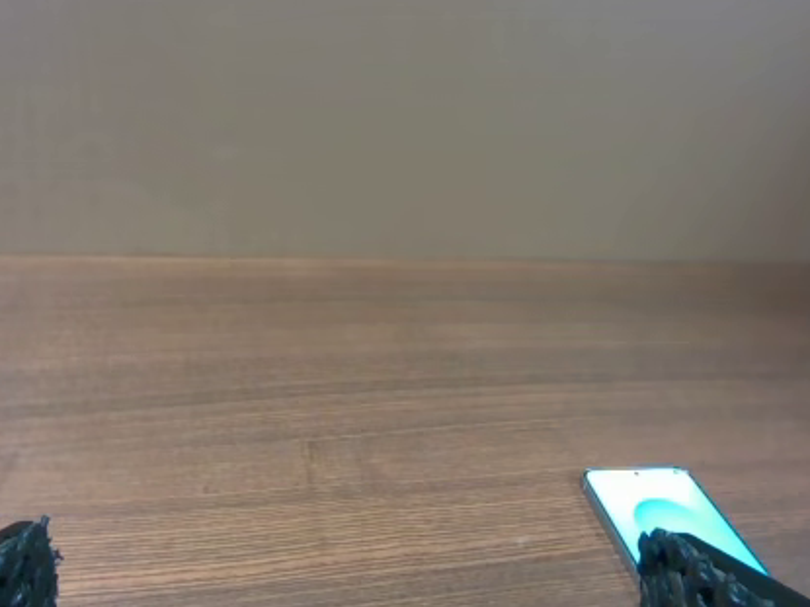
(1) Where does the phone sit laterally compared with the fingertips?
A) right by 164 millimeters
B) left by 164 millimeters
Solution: A)
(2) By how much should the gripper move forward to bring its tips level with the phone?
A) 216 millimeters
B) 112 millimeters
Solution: A)
